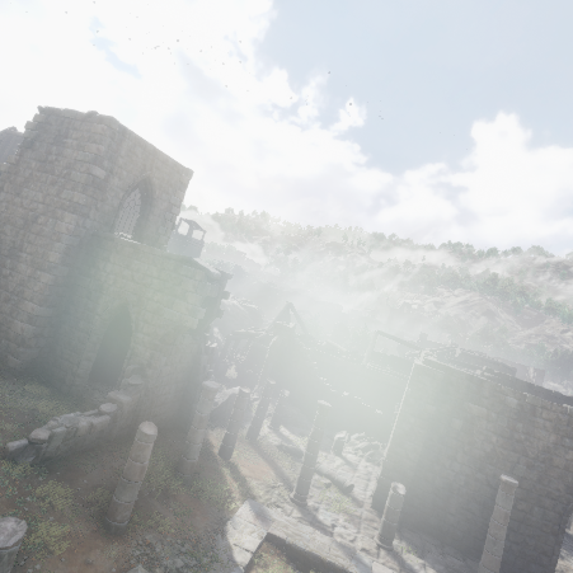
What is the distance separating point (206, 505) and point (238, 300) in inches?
1709

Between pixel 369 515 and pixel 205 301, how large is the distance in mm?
11363

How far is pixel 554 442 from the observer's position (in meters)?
17.0

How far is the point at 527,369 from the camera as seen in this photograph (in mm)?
72602

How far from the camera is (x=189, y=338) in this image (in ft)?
56.8

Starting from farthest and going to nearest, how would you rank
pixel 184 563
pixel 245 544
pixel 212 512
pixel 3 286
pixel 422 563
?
pixel 3 286, pixel 422 563, pixel 212 512, pixel 245 544, pixel 184 563

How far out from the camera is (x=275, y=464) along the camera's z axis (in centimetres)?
1962

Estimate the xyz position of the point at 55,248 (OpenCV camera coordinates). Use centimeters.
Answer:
(-902, -156, 1612)

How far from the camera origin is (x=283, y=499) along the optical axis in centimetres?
1688

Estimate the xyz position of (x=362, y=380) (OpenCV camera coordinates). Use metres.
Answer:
(6.44, 7.68, 34.75)

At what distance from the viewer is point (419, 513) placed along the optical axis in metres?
18.3

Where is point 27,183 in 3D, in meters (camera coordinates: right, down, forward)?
(-10.90, -4.41, 17.13)

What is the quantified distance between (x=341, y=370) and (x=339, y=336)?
3601 centimetres

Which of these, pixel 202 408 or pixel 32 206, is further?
pixel 32 206

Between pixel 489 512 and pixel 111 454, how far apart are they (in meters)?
14.9

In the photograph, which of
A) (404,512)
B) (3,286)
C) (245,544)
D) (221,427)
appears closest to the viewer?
(245,544)

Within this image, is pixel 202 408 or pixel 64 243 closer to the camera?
pixel 202 408

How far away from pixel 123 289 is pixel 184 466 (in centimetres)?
685

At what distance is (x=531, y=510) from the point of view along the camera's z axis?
55.9 ft

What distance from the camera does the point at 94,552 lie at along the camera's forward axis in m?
10.4

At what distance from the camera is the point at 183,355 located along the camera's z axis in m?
17.4

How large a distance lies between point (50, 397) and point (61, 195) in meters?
7.74

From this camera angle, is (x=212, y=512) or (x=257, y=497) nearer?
(x=212, y=512)
